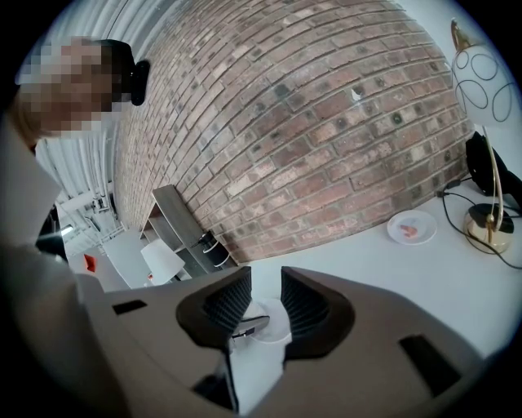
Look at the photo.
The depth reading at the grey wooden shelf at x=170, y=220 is 52 centimeters.
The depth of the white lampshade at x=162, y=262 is 42 centimeters.
